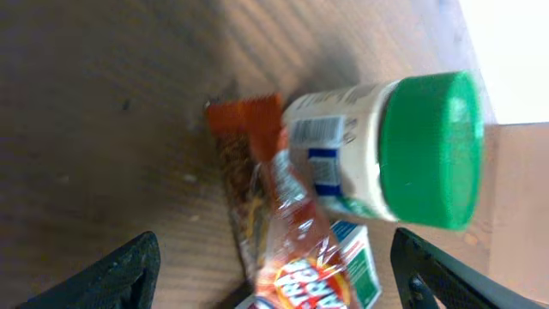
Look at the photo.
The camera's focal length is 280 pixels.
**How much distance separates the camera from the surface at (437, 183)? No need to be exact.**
4 inches.

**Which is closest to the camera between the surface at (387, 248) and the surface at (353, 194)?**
The surface at (353, 194).

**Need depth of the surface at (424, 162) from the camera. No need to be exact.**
4 inches.

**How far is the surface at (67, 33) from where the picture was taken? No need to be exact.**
4 inches.

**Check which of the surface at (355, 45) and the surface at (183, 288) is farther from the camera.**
The surface at (355, 45).

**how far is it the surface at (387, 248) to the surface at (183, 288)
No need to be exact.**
8 inches.

